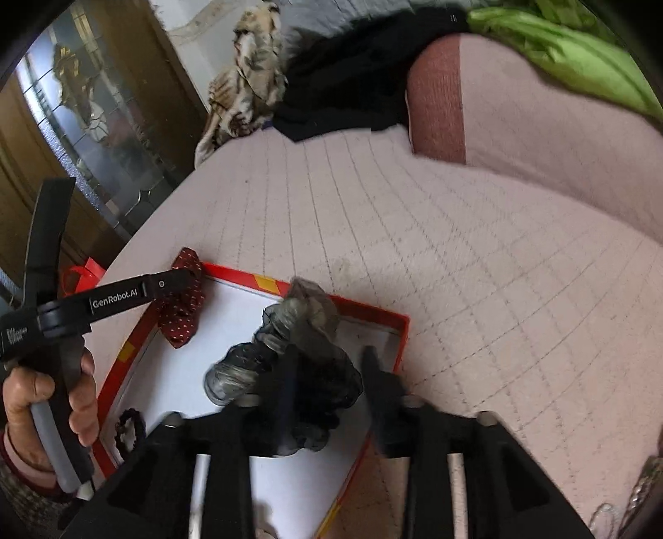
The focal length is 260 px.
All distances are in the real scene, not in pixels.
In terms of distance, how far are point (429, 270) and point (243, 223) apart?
248 mm

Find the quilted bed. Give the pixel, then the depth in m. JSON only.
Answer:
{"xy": [456, 270], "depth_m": 0.203}

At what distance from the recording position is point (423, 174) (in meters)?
0.303

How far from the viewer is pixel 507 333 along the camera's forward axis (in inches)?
6.16

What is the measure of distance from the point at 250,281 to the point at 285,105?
18.88 inches

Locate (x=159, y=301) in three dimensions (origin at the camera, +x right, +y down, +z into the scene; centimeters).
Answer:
(-17.9, 1.6, 22.9)

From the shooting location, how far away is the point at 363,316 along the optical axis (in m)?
0.180

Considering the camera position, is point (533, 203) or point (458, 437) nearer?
point (458, 437)

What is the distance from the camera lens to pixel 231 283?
250mm

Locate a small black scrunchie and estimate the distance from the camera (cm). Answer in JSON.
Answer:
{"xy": [129, 429], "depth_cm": 17.1}

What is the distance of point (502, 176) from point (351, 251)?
0.253 metres

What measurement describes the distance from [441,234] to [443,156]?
0.612 feet

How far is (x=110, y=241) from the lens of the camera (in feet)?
2.174

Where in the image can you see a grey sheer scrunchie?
(298, 331)

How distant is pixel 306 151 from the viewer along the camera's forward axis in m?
0.390

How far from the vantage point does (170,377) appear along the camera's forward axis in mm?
203

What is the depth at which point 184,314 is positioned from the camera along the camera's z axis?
219mm

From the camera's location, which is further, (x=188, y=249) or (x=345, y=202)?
(x=345, y=202)

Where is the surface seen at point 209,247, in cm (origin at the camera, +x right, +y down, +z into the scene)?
(-16.2, -5.4, 32.2)

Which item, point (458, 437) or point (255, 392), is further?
point (255, 392)
